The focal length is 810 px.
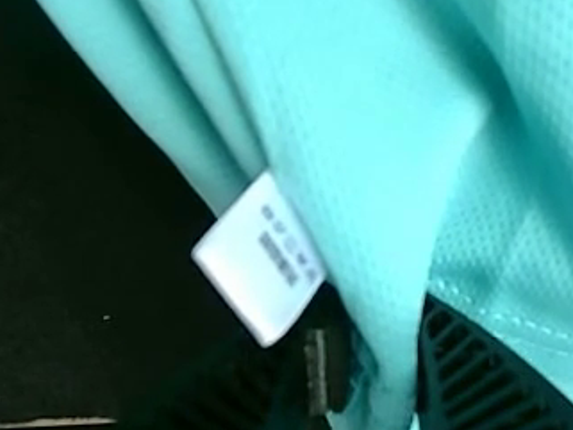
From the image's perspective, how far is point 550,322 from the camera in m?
0.136

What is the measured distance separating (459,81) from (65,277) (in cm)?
11.2

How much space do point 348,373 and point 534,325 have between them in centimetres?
3.6

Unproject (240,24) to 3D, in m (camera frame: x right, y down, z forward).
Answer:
(-0.006, -0.026, 0.109)

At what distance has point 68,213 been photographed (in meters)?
0.182

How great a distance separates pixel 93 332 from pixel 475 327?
0.380 feet

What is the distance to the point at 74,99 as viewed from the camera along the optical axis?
6.43 inches

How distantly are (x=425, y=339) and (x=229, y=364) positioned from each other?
1.09 inches

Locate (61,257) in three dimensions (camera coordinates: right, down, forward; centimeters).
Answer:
(-5.0, 1.0, 19.0)

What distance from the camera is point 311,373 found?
0.119 meters

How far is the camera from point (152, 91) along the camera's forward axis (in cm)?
12.5

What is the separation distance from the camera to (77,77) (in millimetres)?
160

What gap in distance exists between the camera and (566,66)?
10.6 centimetres

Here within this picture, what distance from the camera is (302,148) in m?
0.112

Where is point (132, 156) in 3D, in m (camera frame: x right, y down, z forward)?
(-0.031, -0.012, 0.169)

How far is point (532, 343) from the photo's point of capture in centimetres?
14.2

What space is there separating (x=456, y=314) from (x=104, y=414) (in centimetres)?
13.3

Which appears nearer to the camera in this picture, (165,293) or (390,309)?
(390,309)

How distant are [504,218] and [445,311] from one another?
0.022m
